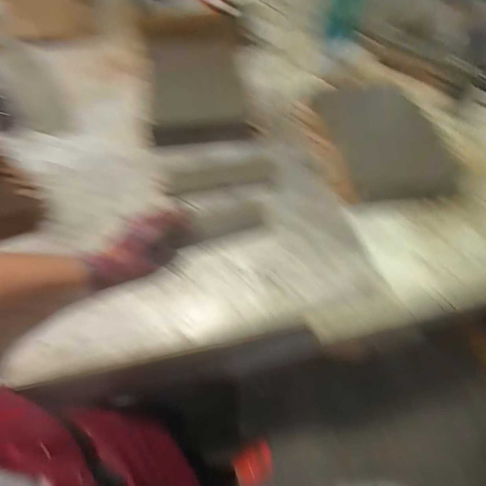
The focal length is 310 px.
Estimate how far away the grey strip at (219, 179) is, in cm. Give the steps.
Endpoints: (168, 185), (270, 169)
True size ≈ 19.6 cm
Apparent size = √((270 − 168)² + (185 − 169)²) = 103 px
Depth = focal length × true size ÷ apparent size = 310 × 19.6 ÷ 103 = 59.0 cm
